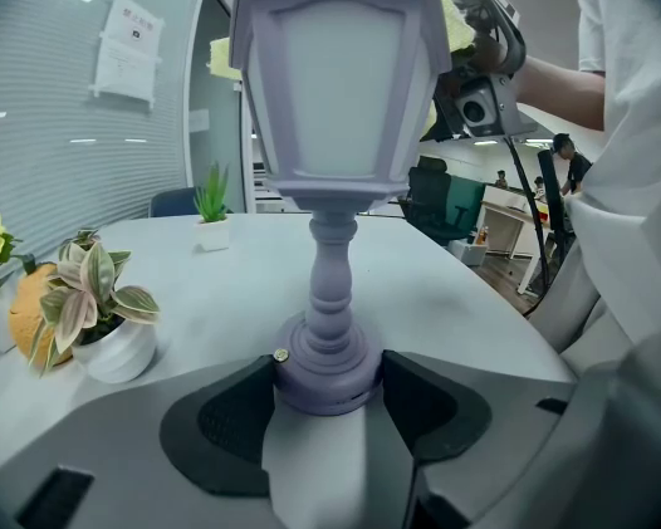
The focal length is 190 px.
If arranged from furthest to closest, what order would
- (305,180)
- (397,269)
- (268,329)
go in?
(397,269), (268,329), (305,180)

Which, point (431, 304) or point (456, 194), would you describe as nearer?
point (431, 304)

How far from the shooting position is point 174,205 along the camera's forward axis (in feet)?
2.180

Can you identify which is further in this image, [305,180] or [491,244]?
[491,244]

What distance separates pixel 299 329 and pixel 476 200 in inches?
95.01

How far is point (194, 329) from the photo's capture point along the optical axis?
133 mm

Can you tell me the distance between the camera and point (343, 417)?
8.7cm

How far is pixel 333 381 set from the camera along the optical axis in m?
0.087

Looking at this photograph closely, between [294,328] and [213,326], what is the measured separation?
8.3 cm

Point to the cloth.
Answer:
(224, 59)

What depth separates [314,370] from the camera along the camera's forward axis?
3.53 inches

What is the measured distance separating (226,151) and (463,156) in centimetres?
354.0

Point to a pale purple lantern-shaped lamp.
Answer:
(337, 81)

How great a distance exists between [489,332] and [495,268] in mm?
2630

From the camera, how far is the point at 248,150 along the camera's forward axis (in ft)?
5.347

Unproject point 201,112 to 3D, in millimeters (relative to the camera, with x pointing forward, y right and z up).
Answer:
(1293, -1235, 1455)

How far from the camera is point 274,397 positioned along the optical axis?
10.1 centimetres

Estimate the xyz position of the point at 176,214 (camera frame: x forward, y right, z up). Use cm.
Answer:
(66.9, -66.6, 21.5)

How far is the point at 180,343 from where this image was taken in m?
0.118
